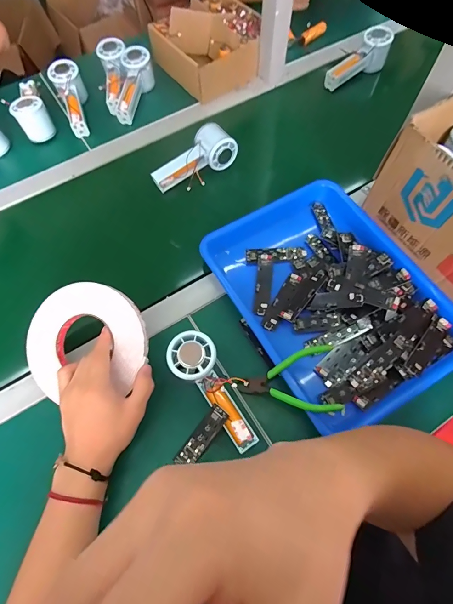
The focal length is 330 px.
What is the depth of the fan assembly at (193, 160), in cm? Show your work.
Edges: (161, 193), (226, 132)
Real span ≈ 15.2 cm
Apparent span = √((226 - 161)² + (193 - 132)²) = 89 px
Distance = focal length · real span / apparent span = 330 · 15.2 / 89 = 56.4 cm
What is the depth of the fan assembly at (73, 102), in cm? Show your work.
Edges: (55, 60), (89, 136)
Real span ≈ 16.1 cm
Apparent span = √((89 - 55)² + (136 - 60)²) = 83 px
Distance = focal length · real span / apparent span = 330 · 16.1 / 83 = 64.0 cm
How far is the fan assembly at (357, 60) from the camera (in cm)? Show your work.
Edges: (391, 29), (331, 92)
Real span ≈ 17.9 cm
Apparent span = √((391 - 331)² + (92 - 29)²) = 87 px
Distance = focal length · real span / apparent span = 330 · 17.9 / 87 = 67.9 cm
